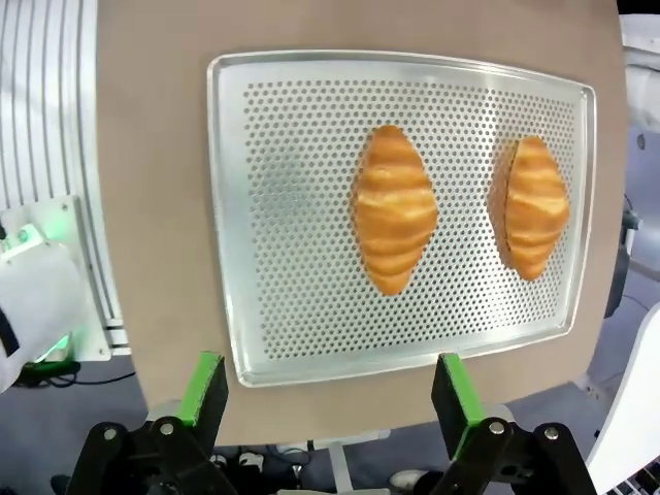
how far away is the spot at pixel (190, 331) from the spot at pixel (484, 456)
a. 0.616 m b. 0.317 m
b
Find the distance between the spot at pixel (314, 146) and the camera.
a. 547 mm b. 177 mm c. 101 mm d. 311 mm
d
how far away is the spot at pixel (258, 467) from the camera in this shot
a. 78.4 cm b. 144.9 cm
b
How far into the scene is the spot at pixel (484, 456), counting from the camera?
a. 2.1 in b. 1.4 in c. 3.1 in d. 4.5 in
c
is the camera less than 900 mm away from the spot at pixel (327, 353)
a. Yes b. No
a
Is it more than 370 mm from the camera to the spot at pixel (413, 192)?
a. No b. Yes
a
